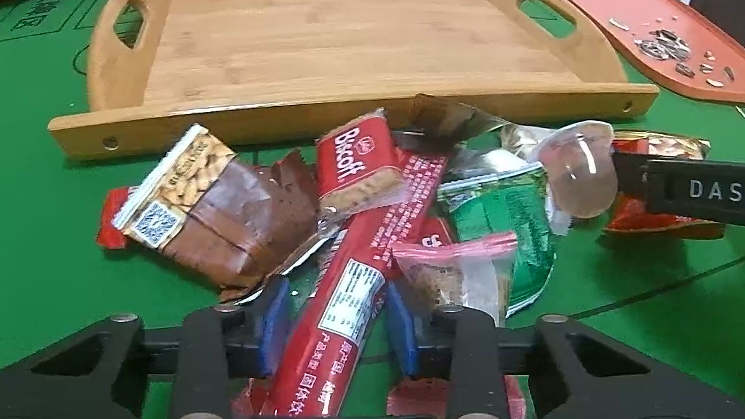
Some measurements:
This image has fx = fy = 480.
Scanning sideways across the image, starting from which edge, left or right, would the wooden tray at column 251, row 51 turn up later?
right
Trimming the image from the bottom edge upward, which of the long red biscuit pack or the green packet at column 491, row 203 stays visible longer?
the green packet
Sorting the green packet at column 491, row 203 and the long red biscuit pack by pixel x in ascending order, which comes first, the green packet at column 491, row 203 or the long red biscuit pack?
the long red biscuit pack
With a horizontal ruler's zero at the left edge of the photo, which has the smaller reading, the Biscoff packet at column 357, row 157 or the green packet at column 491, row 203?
the Biscoff packet
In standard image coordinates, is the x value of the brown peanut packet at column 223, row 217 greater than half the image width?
no
